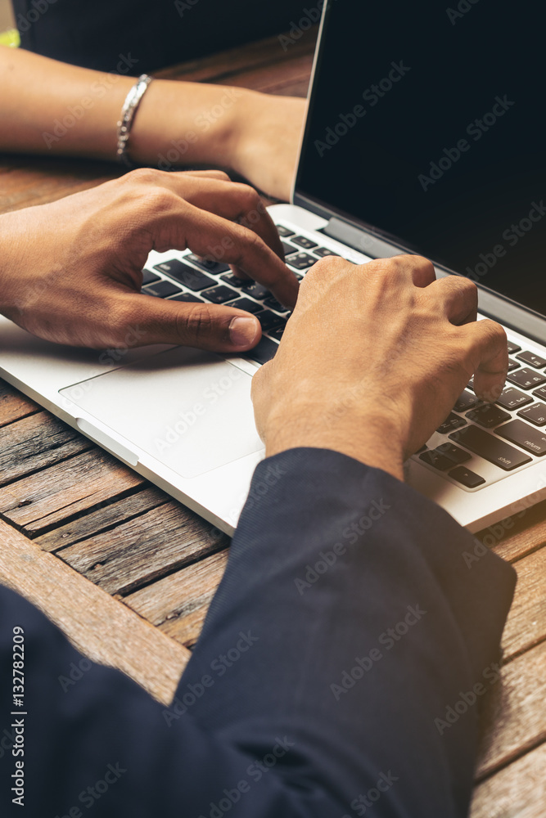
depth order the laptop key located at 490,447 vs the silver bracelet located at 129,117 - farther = The silver bracelet.
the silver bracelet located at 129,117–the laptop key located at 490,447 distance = 38.6 centimetres.
